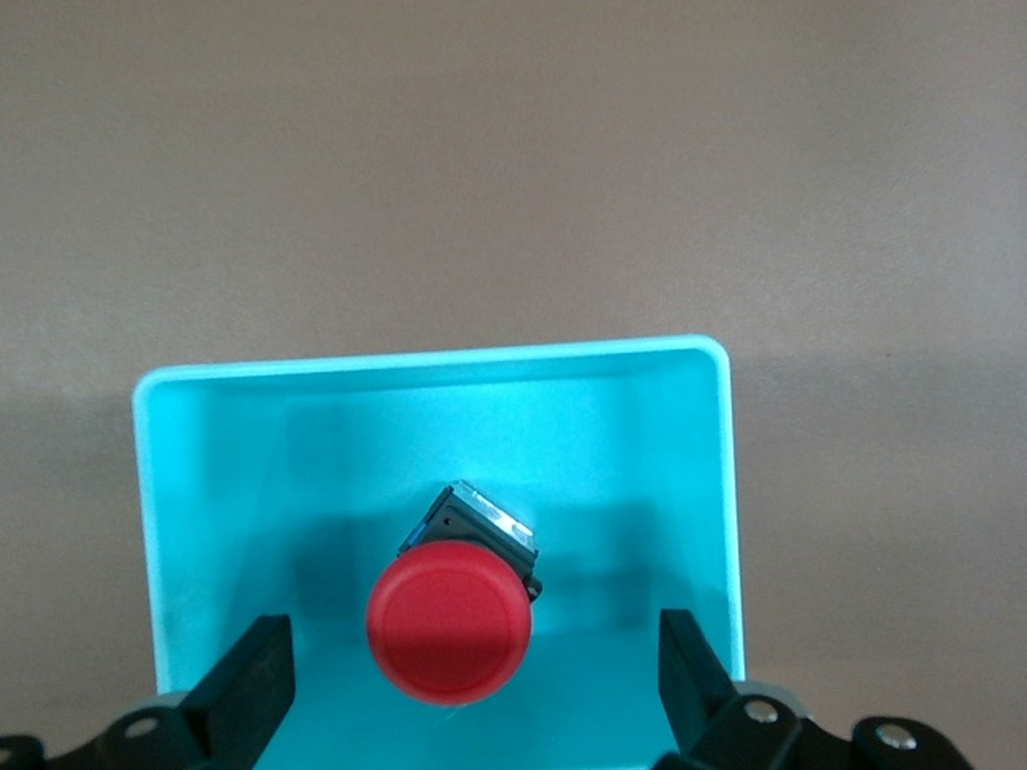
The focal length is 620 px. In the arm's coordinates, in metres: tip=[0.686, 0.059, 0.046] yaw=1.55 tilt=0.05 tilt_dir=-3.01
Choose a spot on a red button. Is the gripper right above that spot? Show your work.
Red button: pixel (451, 620)
Where the gripper would land: (479, 627)
Gap right in the image ~ -0.004 m
Gap up in the image ~ 0.011 m
Image right, in the arm's axes = (cos(yaw), sin(yaw)) = (cos(1.55), sin(1.55)) = (0.021, 1.000)
Image up, in the arm's axes = (-sin(yaw), cos(yaw)) = (-1.000, 0.021)
Move = gap right * image right + gap up * image up = -0.004 * (0.021, 1.000) + 0.011 * (-1.000, 0.021) = (-0.011, -0.004) m
Target = tip + move = (0.686, 0.059) + (-0.011, -0.004) = (0.675, 0.055) m
Length of the move = sqrt((-0.011)**2 + (-0.004)**2) = 0.012 m
Lined up (within 0.02 m)? 0.012 < 0.02, so yes
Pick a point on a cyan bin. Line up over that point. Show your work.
Cyan bin: pixel (434, 366)
Where the gripper would land: (479, 627)
Gap right in the image ~ -0.009 m
Gap up in the image ~ 0.069 m
Image right, in the arm's axes = (cos(yaw), sin(yaw)) = (cos(1.55), sin(1.55)) = (0.021, 1.000)
Image up, in the arm's axes = (-sin(yaw), cos(yaw)) = (-1.000, 0.021)
Move = gap right * image right + gap up * image up = -0.009 * (0.021, 1.000) + 0.069 * (-1.000, 0.021) = (-0.069, -0.008) m
Target = tip + move = (0.686, 0.059) + (-0.069, -0.008) = (0.617, 0.051) m
Length of the move = sqrt((-0.069)**2 + (-0.008)**2) = 0.069 m
Lined up already (within 0.02 m)? 0.069 >= 0.02, so no
